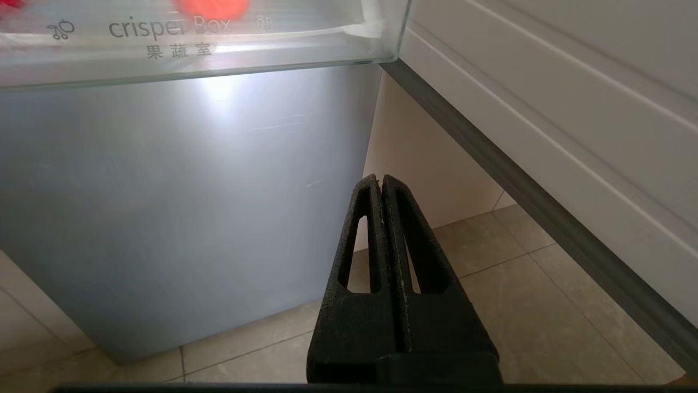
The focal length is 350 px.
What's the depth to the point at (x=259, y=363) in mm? 953 mm.
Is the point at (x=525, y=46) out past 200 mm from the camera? Yes.
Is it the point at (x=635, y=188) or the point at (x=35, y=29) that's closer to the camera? The point at (x=635, y=188).
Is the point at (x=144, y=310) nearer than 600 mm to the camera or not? No.
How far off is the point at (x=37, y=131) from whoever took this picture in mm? 460 mm.
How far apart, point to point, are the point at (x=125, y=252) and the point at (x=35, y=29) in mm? 487 mm.
